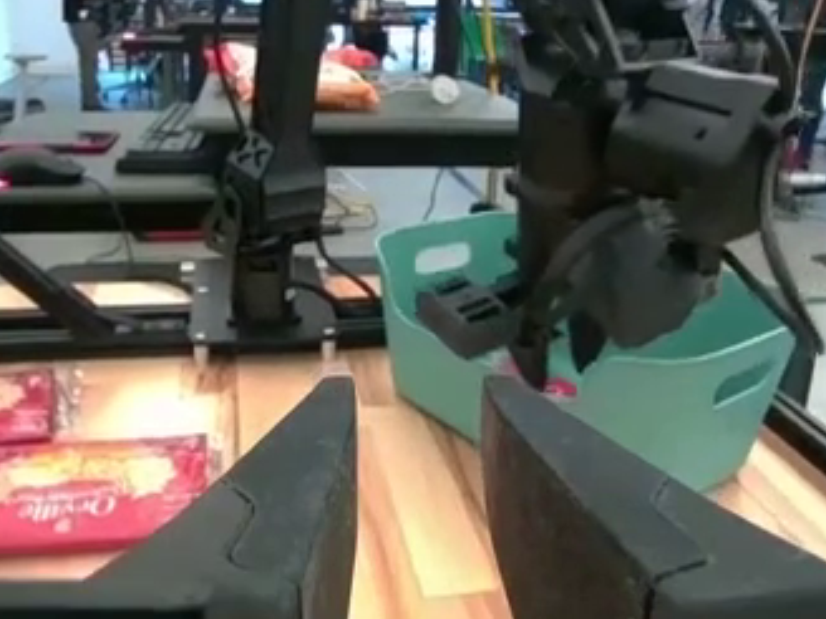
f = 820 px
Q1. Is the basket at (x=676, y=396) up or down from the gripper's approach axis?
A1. Down.

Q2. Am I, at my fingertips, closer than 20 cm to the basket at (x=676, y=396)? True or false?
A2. False.

